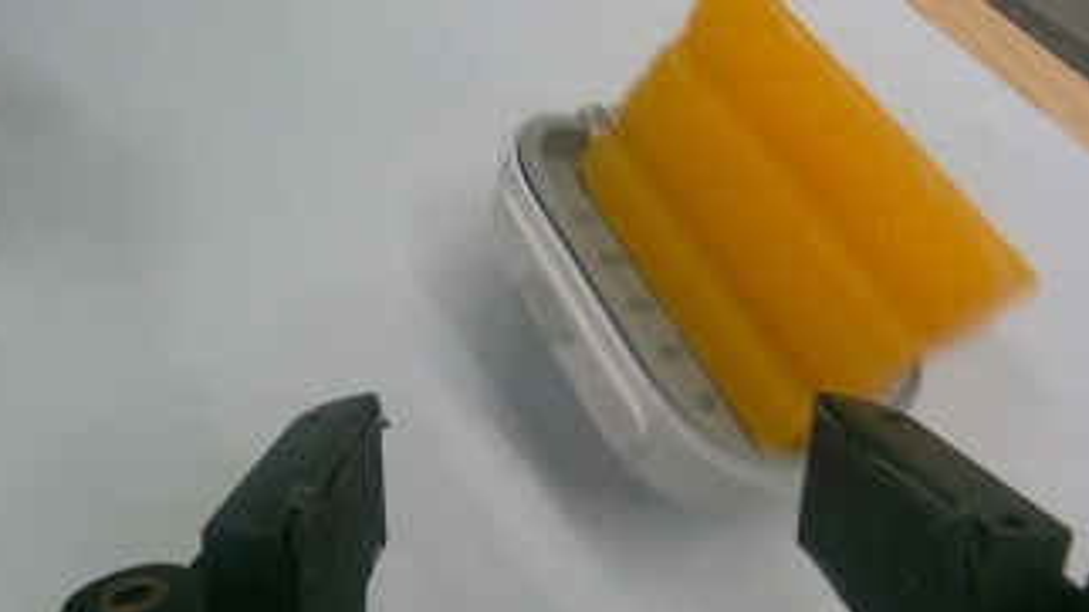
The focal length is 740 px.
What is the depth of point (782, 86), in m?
0.18
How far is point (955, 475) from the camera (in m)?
0.08
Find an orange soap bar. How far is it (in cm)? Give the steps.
Location: (820, 258)
Edge pixels: (674, 45), (901, 369)
Size in pixels = sqrt((901 - 674)^2 + (369 - 45)^2) = 396 px
Physical size: about 10.1 cm
Distance = focal length * physical size / size in pixels = 740 * 10.1 / 396 = 18.9 cm
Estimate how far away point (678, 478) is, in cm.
18.4
